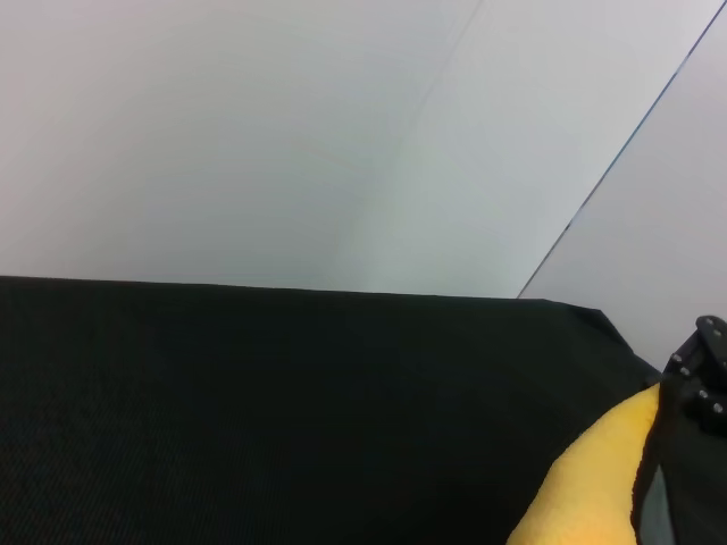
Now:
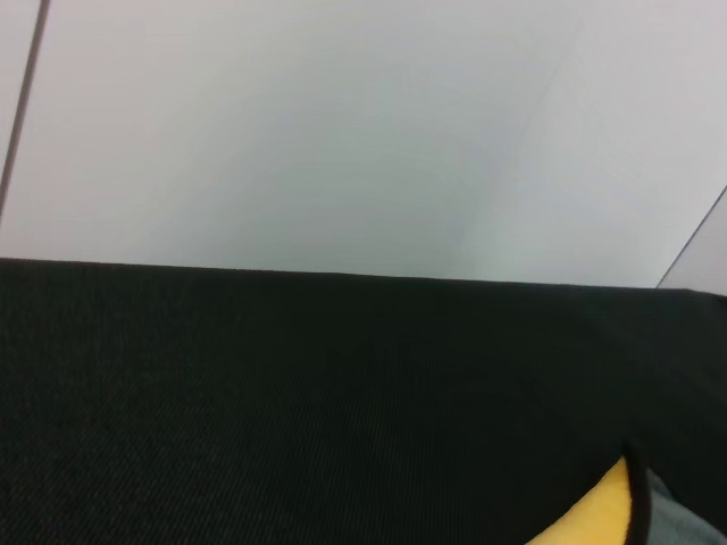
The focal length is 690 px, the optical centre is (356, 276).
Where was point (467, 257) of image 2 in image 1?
[343, 267]
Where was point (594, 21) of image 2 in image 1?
[461, 49]
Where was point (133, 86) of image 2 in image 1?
out of view
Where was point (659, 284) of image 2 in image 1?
[521, 292]
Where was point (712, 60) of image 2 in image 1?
[569, 90]
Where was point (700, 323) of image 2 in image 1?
[554, 330]
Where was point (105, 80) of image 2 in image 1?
out of view
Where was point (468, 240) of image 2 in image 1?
[344, 251]
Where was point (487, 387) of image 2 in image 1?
[354, 400]
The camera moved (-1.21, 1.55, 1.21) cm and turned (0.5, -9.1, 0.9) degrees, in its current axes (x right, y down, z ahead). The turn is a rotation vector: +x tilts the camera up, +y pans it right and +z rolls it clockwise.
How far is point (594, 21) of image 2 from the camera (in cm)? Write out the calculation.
Same point in image 1: (461, 49)
Lens distortion: small
With the camera's turn undone = (461, 49) rotated by (-0.5, 9.1, -0.9) degrees = (573, 45)
Shift in y = 45 - 21 = 24 px
Pixels from centre = 45 - 276 = -231 px
Depth = (focal length × move down - pixels from centre × move ahead) / shift = (690 × 1.55 - (-231) × 1.21) / 24 = (1069.5 - (-279.51)) / 24 = 1349.01 / 24 = 56.2 cm
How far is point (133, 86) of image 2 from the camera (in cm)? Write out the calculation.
Same point in image 1: out of view, so can't triangulate
Depth ≈ 41.6 cm
